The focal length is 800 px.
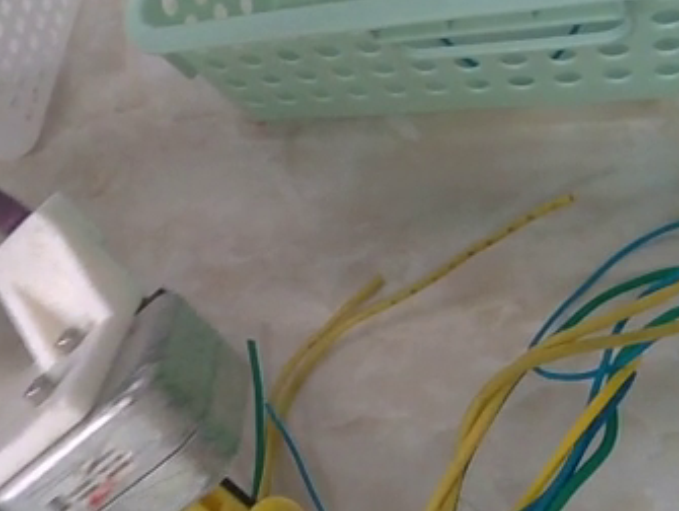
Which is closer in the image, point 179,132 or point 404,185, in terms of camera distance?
point 404,185

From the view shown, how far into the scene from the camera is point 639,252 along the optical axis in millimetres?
279

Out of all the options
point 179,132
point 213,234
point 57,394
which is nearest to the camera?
point 57,394

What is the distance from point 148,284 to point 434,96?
0.465 ft

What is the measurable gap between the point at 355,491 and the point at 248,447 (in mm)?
47

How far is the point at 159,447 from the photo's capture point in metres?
0.127

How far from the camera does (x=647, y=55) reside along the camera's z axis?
263 mm

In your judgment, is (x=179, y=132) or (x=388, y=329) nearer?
(x=388, y=329)

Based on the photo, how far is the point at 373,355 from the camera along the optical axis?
0.298 m

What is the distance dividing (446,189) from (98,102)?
18.8 centimetres

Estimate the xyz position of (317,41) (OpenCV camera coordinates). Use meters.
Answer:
(-0.008, -0.065, 0.255)

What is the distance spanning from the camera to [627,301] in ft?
0.896

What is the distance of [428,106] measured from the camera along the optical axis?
31.9 cm

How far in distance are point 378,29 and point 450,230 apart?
0.087 meters

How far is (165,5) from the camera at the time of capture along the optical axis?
29.2 centimetres

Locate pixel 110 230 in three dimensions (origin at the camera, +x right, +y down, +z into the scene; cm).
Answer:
(-10.7, -1.2, 36.5)

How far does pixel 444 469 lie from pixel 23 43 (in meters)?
0.266

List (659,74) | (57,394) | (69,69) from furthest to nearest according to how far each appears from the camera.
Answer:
(69,69) → (659,74) → (57,394)

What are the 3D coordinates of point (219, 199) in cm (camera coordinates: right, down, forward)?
(-5.2, -2.4, 34.7)

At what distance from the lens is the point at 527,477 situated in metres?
0.265

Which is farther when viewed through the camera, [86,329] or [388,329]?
[388,329]

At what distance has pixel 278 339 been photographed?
12.36 inches
